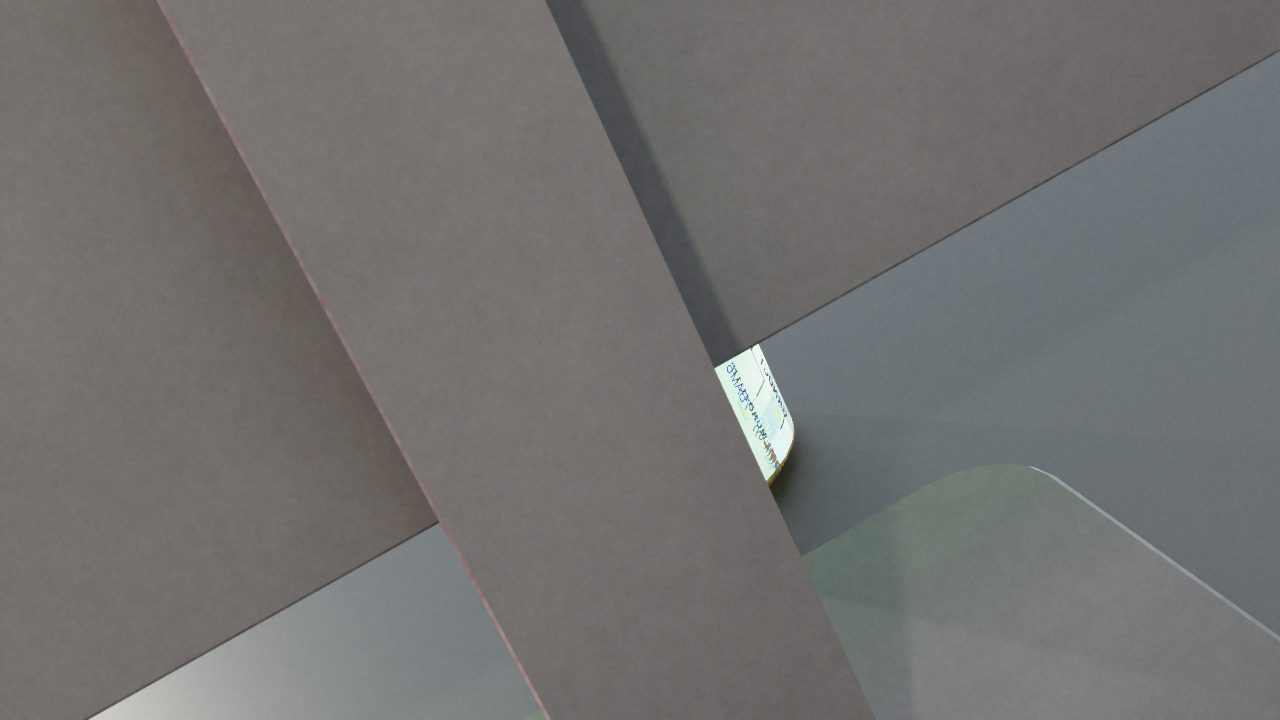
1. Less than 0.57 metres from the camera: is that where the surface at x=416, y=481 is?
Yes
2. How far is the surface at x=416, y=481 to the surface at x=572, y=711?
Estimated: 0.051 metres.
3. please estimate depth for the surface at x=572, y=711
Looks like 0.396 metres.
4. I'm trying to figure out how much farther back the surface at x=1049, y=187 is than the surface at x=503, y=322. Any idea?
Approximately 0.313 metres.
